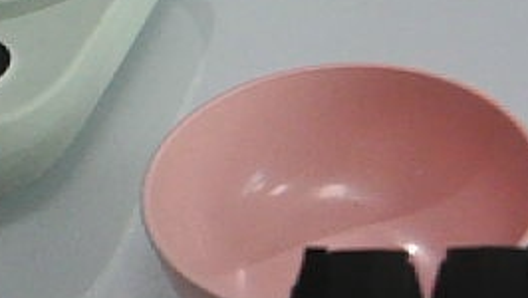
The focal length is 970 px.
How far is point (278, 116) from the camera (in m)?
0.39
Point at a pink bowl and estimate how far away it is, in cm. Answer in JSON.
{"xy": [332, 155], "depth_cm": 39.7}
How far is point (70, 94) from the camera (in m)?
0.38
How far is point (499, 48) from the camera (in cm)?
51.7
